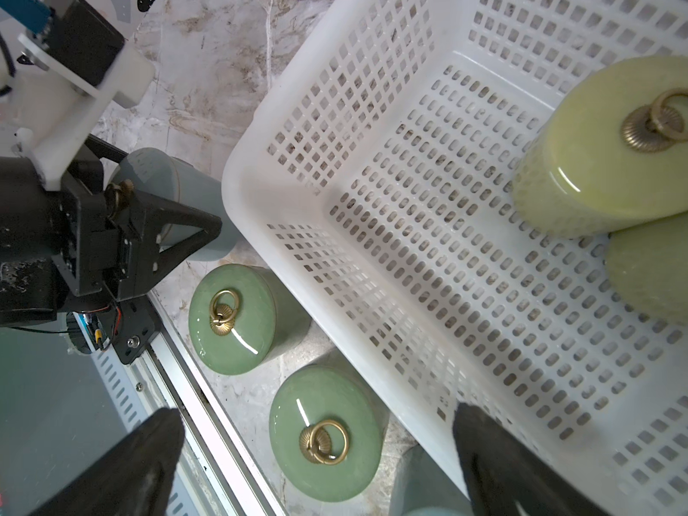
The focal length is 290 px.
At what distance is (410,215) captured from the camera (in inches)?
10.76

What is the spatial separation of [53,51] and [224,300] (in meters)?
0.156

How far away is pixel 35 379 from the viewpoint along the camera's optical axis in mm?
384

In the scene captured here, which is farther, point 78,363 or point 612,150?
point 78,363

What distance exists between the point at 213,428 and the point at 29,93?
11.97 inches

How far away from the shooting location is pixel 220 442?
301 mm

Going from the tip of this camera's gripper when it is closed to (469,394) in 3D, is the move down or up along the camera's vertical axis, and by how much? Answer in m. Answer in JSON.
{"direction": "down", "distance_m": 0.039}

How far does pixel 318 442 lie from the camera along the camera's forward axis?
0.181 meters

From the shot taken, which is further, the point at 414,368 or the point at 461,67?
the point at 461,67

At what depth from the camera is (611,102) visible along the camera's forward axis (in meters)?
0.157

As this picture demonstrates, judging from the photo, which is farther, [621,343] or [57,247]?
[621,343]

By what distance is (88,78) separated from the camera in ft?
0.460

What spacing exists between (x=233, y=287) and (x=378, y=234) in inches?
5.57

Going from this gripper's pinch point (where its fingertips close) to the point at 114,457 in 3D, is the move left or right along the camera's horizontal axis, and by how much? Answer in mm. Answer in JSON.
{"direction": "left", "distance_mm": 49}

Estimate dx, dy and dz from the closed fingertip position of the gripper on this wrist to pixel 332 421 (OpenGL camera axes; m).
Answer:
(0.000, -0.045, -0.086)

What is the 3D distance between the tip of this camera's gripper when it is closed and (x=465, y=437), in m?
0.048

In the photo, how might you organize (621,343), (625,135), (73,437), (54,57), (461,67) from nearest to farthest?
1. (54,57)
2. (625,135)
3. (621,343)
4. (461,67)
5. (73,437)

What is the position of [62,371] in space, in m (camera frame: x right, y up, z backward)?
(-0.392, -0.148, -0.370)

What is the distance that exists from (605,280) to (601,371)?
0.203 feet

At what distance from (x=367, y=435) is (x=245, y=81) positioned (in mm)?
366

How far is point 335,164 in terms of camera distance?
26.1 cm

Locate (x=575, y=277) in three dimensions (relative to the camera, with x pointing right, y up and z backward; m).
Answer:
(0.175, -0.014, -0.237)

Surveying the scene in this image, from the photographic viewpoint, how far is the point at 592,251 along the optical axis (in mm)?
237

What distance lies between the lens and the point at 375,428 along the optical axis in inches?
7.15

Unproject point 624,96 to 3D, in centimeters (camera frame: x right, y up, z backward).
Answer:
(13.8, 7.5, -15.6)

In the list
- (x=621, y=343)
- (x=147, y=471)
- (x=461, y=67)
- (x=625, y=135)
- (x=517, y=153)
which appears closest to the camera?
(x=147, y=471)

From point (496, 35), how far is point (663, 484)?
30.6cm
